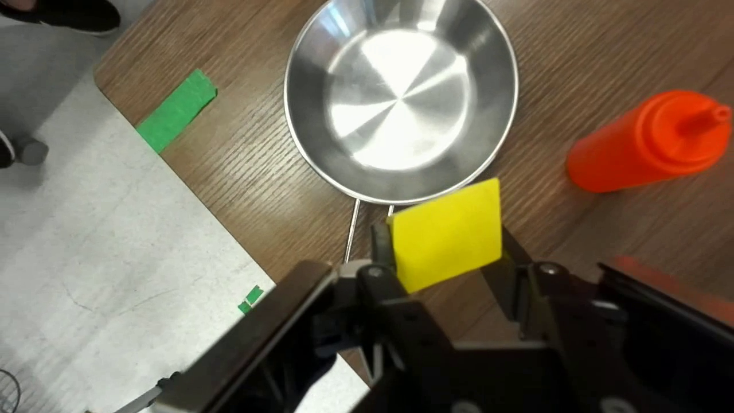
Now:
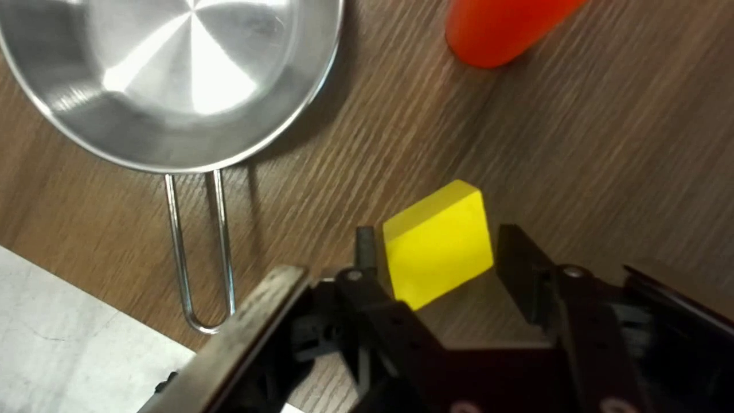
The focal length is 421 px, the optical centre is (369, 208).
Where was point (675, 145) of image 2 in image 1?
[713, 284]
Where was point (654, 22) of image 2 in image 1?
[712, 194]
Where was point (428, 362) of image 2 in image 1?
on the gripper
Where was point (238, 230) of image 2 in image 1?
hidden
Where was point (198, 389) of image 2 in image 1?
on the gripper
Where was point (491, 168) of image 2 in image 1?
[576, 260]
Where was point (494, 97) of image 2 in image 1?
[589, 212]
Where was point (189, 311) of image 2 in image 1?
hidden
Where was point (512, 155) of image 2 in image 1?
[593, 256]
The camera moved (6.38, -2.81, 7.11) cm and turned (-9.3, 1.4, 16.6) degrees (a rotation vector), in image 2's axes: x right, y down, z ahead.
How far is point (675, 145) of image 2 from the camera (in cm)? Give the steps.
In image 1: (713, 284)
Lens distortion: small
Without the rotation = (713, 284) rotated by (9.3, -1.4, -16.6) degrees = (695, 117)
Parallax in y = 117 - 145 = -28 px
Pixels from centre = 117 - 208 = -91 px
Depth = (focal length * move down - pixels from centre * move ahead) / parallax = (421 * (-2.81) - (-91) * 7.11) / (-28) = (-1183.01 - (-647.01)) / (-28) = -536 / (-28) = 19.1 cm
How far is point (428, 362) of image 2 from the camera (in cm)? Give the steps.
In image 1: it moves with the camera, so can't triangulate
Depth by eye ~ 8.2 cm
